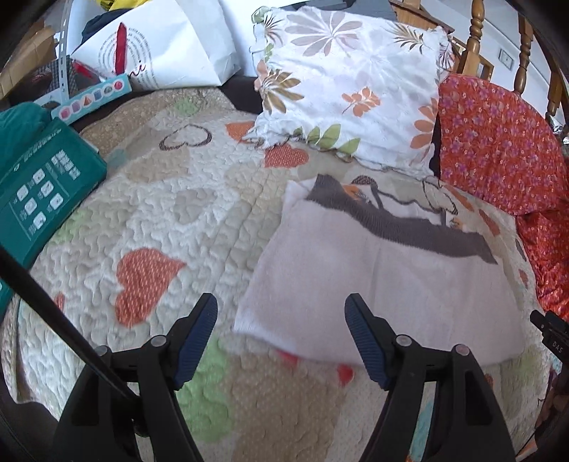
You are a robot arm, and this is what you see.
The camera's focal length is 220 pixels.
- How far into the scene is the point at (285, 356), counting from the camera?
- 171 millimetres from the camera.
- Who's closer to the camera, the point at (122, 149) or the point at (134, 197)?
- The point at (134, 197) is closer to the camera.
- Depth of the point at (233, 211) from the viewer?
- It's roughly 274 millimetres from the lens.
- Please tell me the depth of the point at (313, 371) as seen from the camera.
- I'd estimate 164 millimetres.
